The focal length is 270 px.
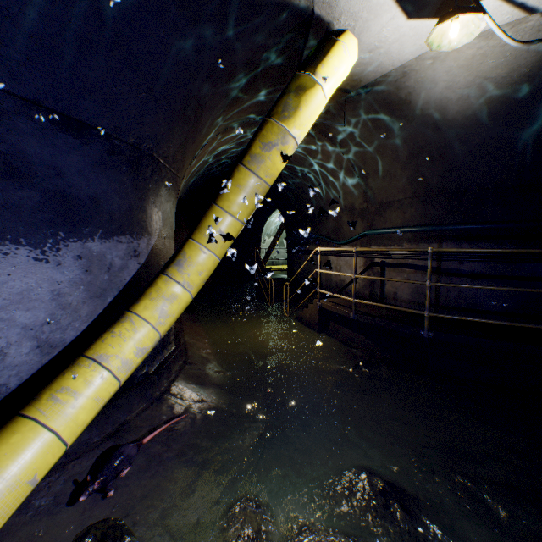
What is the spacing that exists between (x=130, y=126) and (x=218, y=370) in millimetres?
3501

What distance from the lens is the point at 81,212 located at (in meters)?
2.31

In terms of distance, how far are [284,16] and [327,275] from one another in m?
6.48

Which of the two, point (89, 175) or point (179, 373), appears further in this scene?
point (179, 373)

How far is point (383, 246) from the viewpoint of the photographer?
624 centimetres

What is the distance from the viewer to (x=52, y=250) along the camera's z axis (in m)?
2.14

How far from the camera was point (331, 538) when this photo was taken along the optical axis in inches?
71.1

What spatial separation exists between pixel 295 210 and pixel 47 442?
9178mm

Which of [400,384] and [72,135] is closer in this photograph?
[72,135]

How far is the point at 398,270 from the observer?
5859 mm

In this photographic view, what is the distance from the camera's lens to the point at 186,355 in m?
4.38

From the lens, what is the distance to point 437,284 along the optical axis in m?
3.97

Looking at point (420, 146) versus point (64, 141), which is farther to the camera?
point (420, 146)

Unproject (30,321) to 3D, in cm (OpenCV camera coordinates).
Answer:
(-181, 38, 204)

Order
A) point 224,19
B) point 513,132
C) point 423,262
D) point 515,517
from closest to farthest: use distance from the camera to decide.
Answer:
point 515,517
point 224,19
point 513,132
point 423,262

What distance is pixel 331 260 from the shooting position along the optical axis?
8273 mm

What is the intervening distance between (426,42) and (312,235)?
6.53 m

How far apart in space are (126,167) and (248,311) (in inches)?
288

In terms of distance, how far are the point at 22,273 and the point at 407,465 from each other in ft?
12.7

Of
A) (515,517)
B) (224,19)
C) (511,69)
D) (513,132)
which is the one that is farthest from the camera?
(513,132)

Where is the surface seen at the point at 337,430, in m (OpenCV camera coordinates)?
(0.81, 1.95, 3.31)

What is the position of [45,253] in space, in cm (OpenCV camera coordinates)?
(-175, -13, 210)

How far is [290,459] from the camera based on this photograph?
285 centimetres
